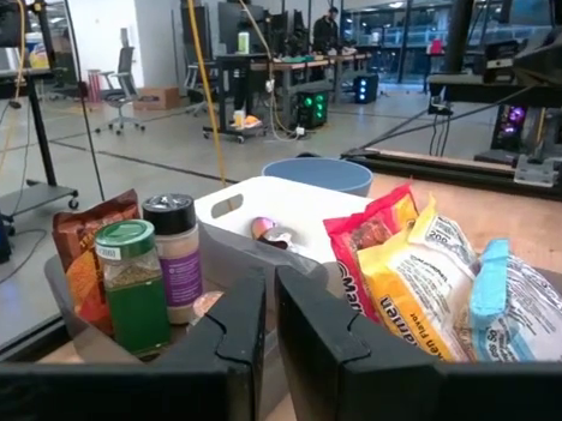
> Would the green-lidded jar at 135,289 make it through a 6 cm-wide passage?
yes
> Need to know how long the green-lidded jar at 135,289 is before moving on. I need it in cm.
around 10.6 cm
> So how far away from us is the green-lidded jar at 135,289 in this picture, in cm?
around 28.4 cm
